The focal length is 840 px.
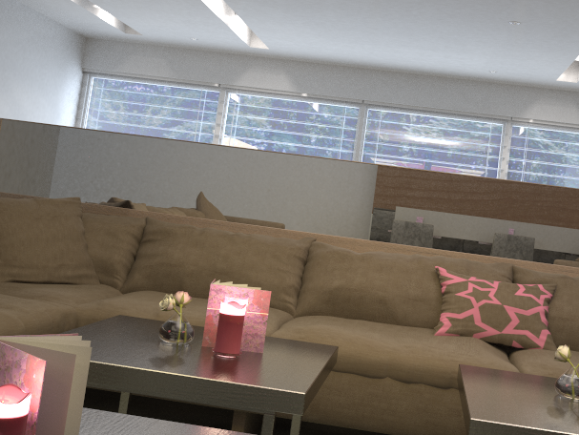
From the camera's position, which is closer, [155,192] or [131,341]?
[131,341]

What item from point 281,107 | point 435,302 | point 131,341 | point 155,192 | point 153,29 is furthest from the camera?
point 281,107

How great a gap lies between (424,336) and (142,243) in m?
1.19

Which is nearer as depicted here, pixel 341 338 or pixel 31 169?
pixel 341 338

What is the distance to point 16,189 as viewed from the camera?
3.80 m

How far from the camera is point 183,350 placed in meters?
2.14

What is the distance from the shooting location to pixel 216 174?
12.0 feet

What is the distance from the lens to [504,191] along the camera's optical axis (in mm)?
3454

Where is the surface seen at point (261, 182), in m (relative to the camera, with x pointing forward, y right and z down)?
(3.62, -0.12, -0.15)

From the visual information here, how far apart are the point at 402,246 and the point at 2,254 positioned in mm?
1539

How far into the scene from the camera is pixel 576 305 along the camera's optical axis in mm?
3087

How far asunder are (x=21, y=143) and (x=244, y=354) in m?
2.05

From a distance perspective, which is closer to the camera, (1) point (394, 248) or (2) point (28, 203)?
(2) point (28, 203)

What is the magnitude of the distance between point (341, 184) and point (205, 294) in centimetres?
74

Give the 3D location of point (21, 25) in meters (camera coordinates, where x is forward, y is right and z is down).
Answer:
(8.98, -2.83, -2.04)

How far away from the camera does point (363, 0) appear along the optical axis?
6715 millimetres

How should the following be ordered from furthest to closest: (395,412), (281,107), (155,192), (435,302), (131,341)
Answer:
(281,107) > (155,192) > (435,302) > (395,412) > (131,341)

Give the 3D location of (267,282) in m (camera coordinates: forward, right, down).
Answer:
(3.26, -0.08, 0.24)

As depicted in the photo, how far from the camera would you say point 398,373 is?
268 centimetres

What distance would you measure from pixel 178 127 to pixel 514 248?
24.8 feet

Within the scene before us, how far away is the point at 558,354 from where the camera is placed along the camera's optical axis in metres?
2.14

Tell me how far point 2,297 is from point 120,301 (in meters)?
0.38

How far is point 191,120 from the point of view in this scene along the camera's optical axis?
34.5 feet
